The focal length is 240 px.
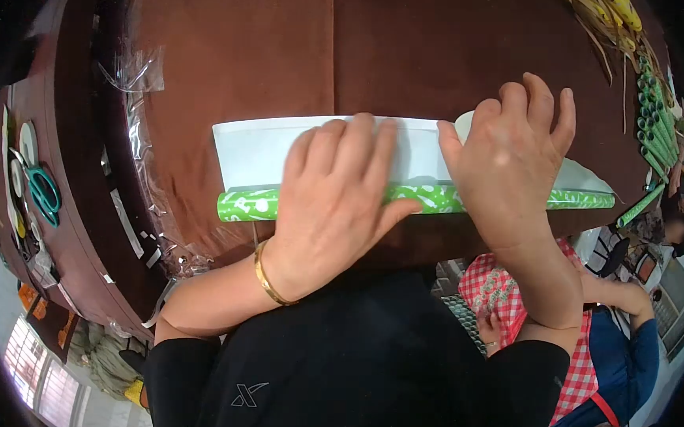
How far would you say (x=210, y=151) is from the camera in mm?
204

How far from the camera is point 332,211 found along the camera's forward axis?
0.164m

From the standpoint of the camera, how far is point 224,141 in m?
0.199

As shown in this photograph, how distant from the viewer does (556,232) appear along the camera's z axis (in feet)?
0.927

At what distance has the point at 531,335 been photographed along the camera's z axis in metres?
0.189

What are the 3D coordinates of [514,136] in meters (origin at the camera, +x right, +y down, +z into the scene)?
(0.116, -0.053, 0.126)

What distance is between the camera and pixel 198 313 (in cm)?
19.8

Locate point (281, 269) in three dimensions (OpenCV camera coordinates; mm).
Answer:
(-47, 43, 178)

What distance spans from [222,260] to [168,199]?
10.0cm

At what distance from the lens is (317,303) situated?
259 mm

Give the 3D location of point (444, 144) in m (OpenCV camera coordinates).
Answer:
(0.088, -0.060, 0.190)

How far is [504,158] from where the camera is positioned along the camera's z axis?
132 millimetres

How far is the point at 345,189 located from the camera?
0.538 feet
